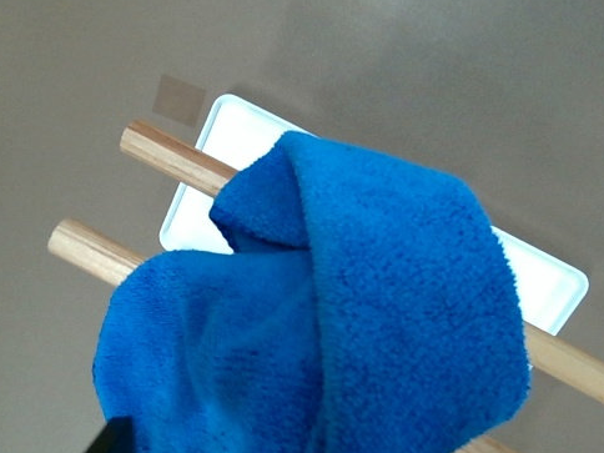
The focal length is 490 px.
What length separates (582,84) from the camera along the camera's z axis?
0.271m

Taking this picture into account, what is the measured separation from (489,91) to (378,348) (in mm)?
216

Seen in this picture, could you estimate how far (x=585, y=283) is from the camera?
0.925 ft

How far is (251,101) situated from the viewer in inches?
11.52

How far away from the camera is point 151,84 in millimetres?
298

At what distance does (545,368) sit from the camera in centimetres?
19.4

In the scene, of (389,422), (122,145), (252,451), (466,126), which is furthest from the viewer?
(466,126)

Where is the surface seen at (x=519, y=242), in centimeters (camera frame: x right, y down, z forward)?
(12.6, 1.0, 28.6)

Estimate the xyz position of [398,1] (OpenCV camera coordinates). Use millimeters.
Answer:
(53, -123, 275)

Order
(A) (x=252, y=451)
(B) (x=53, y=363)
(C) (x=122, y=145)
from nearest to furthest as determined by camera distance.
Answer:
(A) (x=252, y=451) < (C) (x=122, y=145) < (B) (x=53, y=363)

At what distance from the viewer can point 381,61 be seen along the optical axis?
0.922 feet

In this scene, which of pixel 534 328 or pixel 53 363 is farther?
pixel 53 363

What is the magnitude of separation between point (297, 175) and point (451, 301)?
0.062 m

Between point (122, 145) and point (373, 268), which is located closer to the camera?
point (373, 268)

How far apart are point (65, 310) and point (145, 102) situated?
157mm

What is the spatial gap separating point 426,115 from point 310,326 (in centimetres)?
18.9

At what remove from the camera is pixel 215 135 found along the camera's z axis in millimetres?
295

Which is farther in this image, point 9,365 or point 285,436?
point 9,365

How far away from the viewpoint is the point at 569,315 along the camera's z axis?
29.2cm

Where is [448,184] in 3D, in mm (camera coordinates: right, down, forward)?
(41, -12, 137)

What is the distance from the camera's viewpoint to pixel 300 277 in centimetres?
15.1

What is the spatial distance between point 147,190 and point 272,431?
0.222 meters

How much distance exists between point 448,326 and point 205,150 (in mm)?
219
